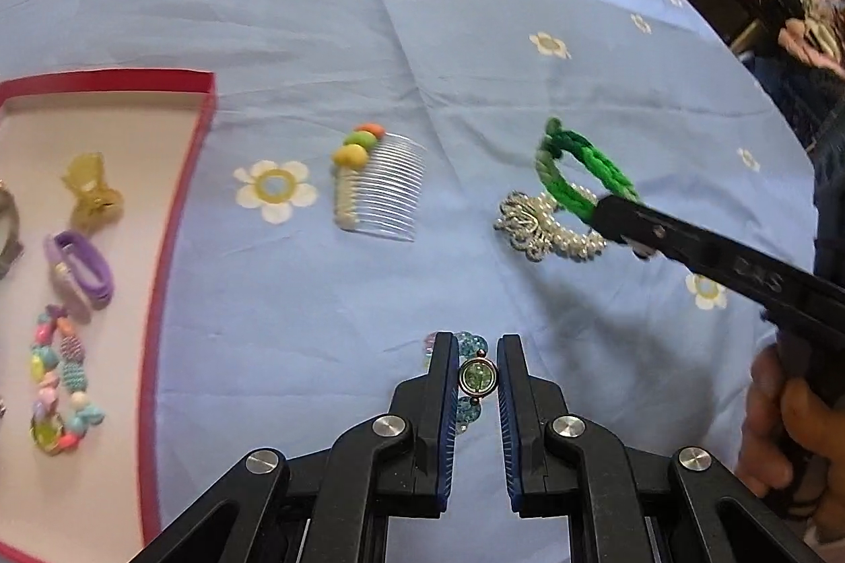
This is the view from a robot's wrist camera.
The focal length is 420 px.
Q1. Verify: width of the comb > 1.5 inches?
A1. yes

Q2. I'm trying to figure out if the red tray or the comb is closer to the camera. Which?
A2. the red tray

